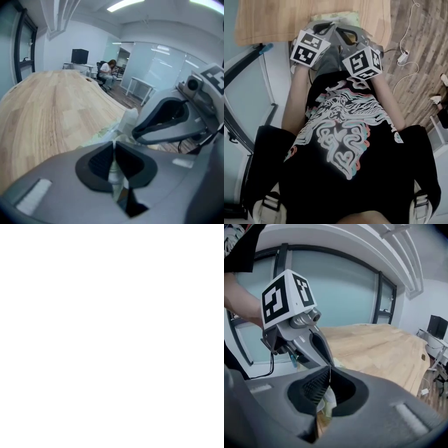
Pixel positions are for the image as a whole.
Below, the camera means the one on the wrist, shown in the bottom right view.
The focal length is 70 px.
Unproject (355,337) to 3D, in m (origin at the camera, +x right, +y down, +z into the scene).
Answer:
(0.135, 0.008, 0.465)

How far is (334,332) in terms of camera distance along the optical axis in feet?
1.71

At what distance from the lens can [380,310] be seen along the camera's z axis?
4.587 feet

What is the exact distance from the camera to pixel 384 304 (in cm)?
147.2

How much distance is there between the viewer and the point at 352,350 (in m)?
0.33

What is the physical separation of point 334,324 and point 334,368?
3.438 ft

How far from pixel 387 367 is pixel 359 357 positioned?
0.13m

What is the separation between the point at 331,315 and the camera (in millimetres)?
1004

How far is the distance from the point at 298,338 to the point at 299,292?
0.08 m

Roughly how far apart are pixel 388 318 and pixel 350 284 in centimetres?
170.1

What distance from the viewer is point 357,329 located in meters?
0.62

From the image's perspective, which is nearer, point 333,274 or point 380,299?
point 333,274

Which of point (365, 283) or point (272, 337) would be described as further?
point (365, 283)

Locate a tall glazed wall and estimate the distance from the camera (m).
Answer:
[341,294], 0.922 m

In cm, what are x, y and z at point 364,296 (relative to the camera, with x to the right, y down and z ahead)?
(55.1, -73.9, 111.5)

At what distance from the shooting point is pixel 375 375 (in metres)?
0.20

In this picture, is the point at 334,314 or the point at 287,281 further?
the point at 334,314

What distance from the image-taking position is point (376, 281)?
41.88 inches
